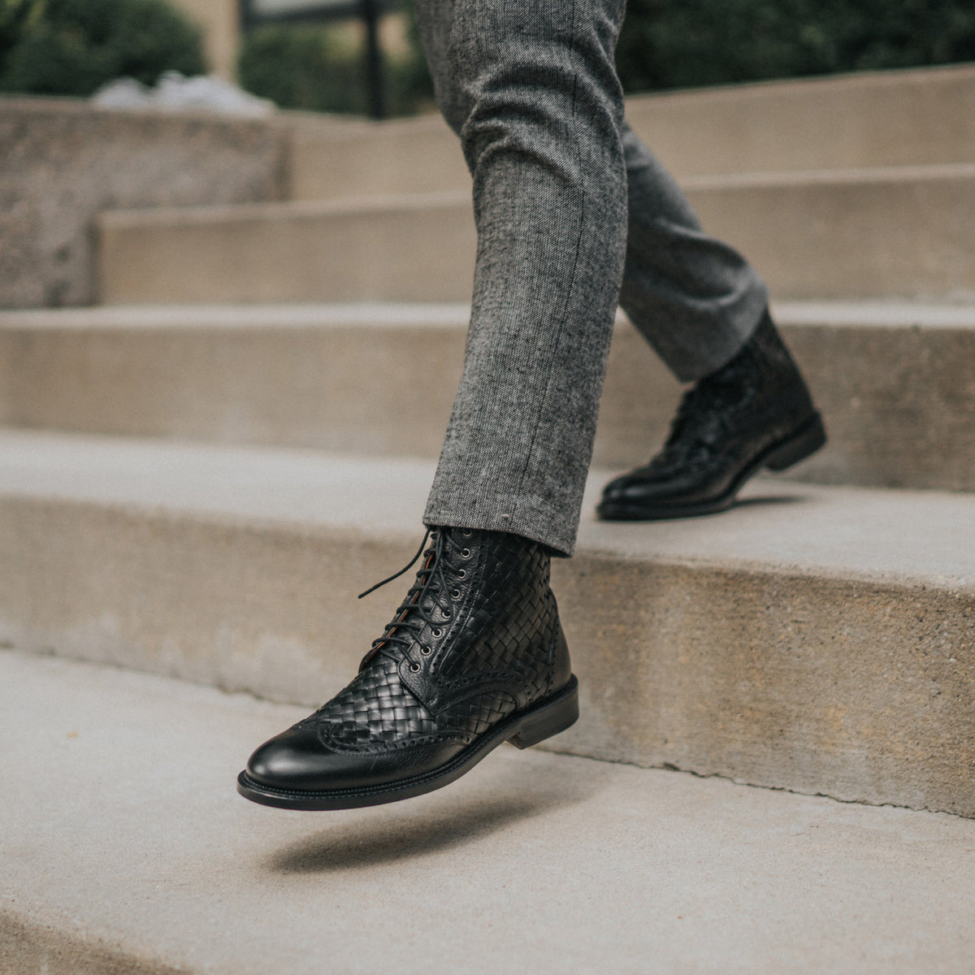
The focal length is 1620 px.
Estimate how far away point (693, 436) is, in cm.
159.3
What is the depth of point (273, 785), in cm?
123.4
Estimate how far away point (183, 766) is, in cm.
147.5
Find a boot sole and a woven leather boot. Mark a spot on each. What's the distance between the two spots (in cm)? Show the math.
Boot sole: pixel (439, 777), depth ≈ 127.1 cm
Woven leather boot: pixel (433, 683), depth ≈ 127.3 cm
Gap in the image plane ≈ 7.3 cm
Depth gap = 127.3 - 127.1 = 0.2 cm
Straight-line distance = √(gap in the image plane² + depth gap²) = √(7.3² + 0.2²) = 7.3 cm
